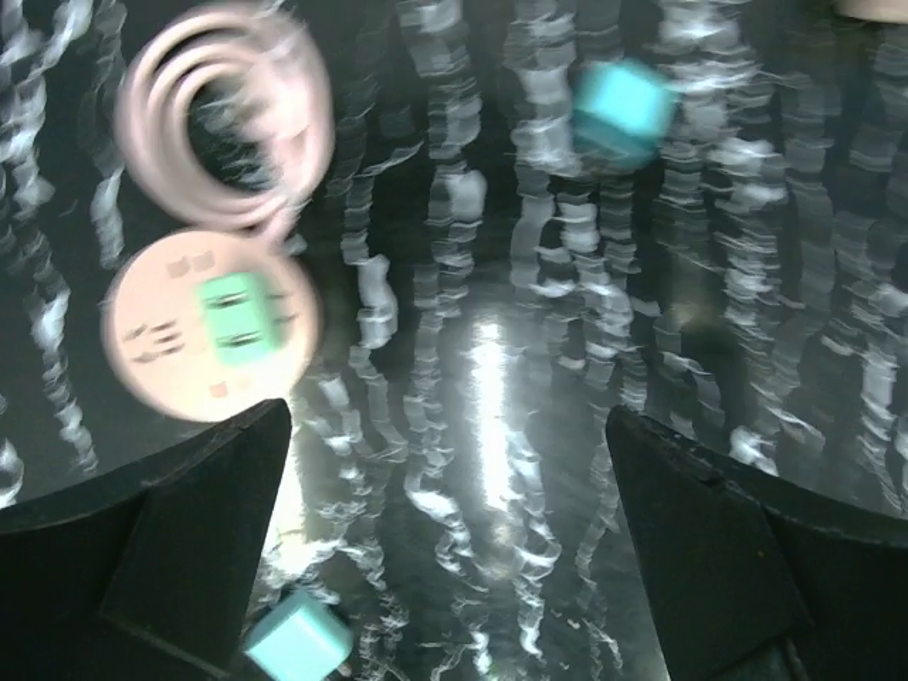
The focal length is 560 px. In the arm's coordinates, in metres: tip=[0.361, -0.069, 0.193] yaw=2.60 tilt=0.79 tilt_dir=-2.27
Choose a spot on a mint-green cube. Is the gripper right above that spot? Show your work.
Mint-green cube: pixel (241, 319)
Where the gripper would land: (403, 352)
Offset right in the image ≈ -0.075 m
Offset up in the image ≈ 0.022 m
Image right, in the arm's axes = (cos(yaw), sin(yaw)) = (cos(2.60), sin(2.60)) = (-0.857, 0.516)
Image up, in the arm's axes = (-sin(yaw), cos(yaw)) = (-0.516, -0.857)
Move = offset right · image right + offset up · image up = -0.075 · (-0.857, 0.516) + 0.022 · (-0.516, -0.857) = (0.053, -0.058) m
Goal = tip + move = (0.361, -0.069) + (0.053, -0.058) = (0.414, -0.127) m
Length of the move = √(0.053² + (-0.058)²) = 0.079 m
Lined up (within 0.02 m)? 0.079 ≥ 0.02, so no
